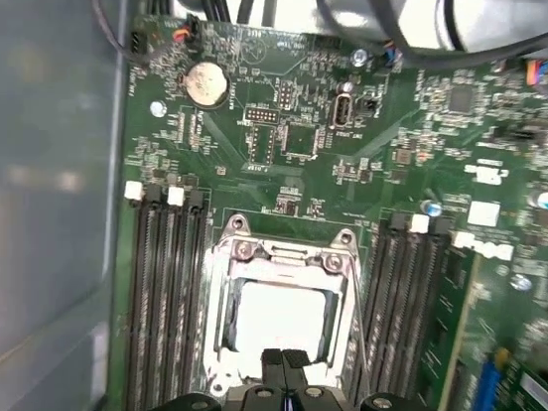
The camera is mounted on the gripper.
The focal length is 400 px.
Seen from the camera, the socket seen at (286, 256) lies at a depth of 20 cm.
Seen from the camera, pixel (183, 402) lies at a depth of 10 cm.
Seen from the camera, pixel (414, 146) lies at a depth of 20 cm.
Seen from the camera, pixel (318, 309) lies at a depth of 20 cm.
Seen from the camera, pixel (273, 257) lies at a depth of 20 cm.
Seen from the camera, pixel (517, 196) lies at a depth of 20 cm.
